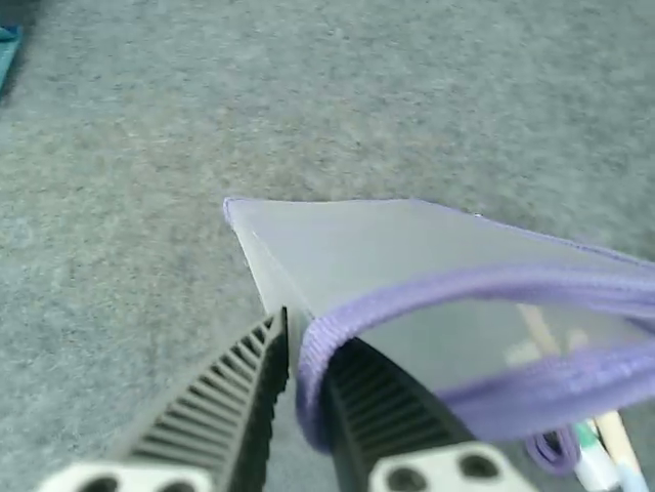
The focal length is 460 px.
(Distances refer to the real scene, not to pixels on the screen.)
Q: need distance the point at <409, 16> to the point at <53, 296>
A: Estimated: 34.5 cm.
Q: Under 20 cm from the camera, the point at <49, 105>?
A: no
Q: I'm wondering how far the point at <205, 278> is from the point at <87, 334>.
A: The distance is about 7.8 cm.
